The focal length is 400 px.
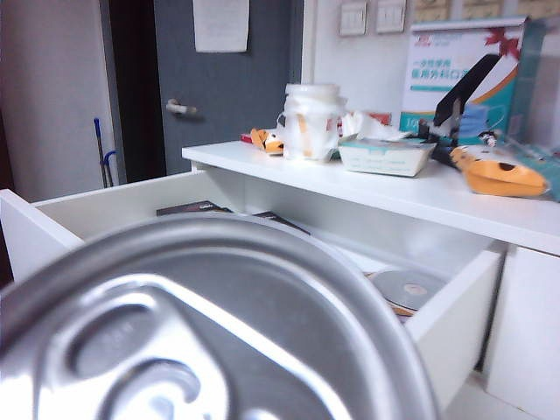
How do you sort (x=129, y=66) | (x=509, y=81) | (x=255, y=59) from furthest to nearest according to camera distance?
(x=129, y=66), (x=255, y=59), (x=509, y=81)

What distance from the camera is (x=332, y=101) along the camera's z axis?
647mm

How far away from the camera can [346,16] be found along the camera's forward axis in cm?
124.0

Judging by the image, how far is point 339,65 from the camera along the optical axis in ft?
4.216

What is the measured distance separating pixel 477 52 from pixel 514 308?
610 millimetres

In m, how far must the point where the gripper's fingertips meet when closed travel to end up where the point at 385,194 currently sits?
0.443

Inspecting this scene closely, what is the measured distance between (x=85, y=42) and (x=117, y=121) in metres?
0.725

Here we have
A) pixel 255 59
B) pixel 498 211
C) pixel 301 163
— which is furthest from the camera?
pixel 255 59

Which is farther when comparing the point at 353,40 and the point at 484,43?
the point at 353,40

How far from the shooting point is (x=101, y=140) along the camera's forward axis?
2259 mm

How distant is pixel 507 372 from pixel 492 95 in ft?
1.937

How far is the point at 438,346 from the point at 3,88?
7.272ft

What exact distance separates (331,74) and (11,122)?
63.09 inches

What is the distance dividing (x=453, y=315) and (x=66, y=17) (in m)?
2.312

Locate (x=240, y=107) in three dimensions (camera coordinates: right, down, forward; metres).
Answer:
(-0.172, -0.389, 1.527)

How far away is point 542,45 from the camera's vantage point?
2.787ft

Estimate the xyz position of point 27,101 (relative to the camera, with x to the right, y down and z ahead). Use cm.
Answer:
(-126.7, -52.5, 196.5)

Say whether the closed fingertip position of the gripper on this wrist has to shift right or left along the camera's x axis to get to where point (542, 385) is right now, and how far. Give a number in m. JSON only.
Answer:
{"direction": "right", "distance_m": 0.286}

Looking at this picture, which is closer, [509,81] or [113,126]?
[509,81]

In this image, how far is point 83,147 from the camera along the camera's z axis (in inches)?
87.76

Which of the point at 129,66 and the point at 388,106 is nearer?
the point at 388,106

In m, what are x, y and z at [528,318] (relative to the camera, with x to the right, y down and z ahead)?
(0.259, 0.117, 0.424)

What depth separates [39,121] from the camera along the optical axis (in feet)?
6.665

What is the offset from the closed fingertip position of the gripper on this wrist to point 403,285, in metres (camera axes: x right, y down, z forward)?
(0.183, 0.076, 0.488)

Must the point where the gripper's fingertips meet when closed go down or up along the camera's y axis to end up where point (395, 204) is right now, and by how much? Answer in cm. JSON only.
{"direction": "up", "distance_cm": 4.2}

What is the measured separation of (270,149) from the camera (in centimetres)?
71.3

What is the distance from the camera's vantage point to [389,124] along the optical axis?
101.0cm
